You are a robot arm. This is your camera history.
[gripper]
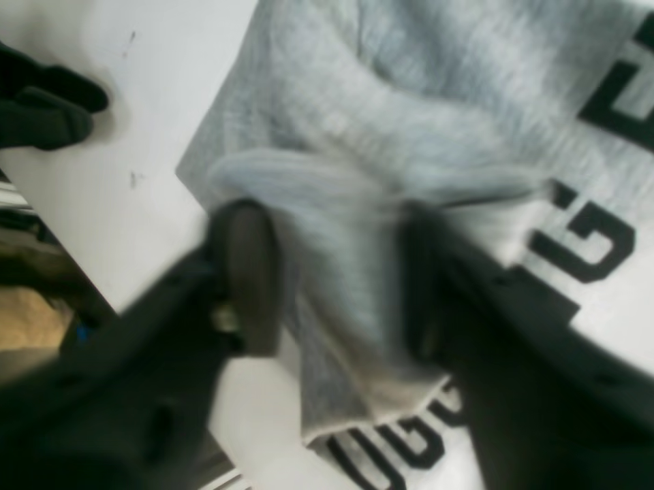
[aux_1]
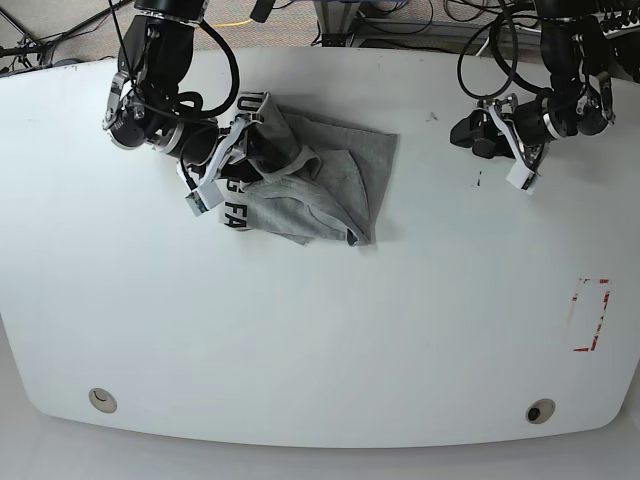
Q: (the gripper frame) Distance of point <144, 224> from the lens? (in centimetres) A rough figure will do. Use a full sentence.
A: Point <144, 224> has a depth from the camera of 30 centimeters.
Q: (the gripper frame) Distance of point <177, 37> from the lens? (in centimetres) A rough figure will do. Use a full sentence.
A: Point <177, 37> appears at a camera distance of 30 centimeters.
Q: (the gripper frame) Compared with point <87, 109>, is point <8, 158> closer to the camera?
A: no
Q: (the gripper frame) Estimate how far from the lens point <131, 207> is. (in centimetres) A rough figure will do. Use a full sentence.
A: The estimated depth of point <131, 207> from the camera is 31 centimeters.
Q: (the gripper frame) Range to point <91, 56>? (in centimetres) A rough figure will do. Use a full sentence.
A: From the lens, point <91, 56> is about 35 centimeters away.
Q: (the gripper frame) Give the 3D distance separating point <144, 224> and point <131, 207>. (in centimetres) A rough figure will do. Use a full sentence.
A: The distance separating point <144, 224> and point <131, 207> is roughly 2 centimeters.
